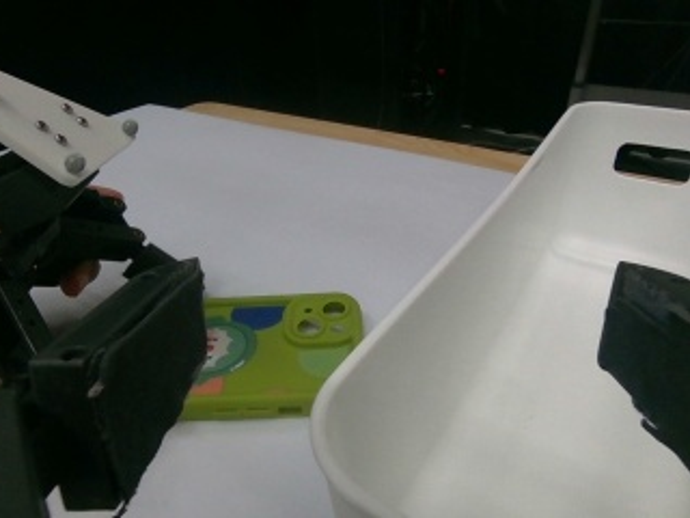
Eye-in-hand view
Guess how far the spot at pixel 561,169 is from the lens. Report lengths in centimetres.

Roughly 26.6 cm

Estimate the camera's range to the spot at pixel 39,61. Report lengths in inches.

Roughly 42.0 in

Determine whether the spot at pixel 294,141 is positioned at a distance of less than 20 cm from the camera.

No

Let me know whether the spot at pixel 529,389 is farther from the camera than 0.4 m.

No

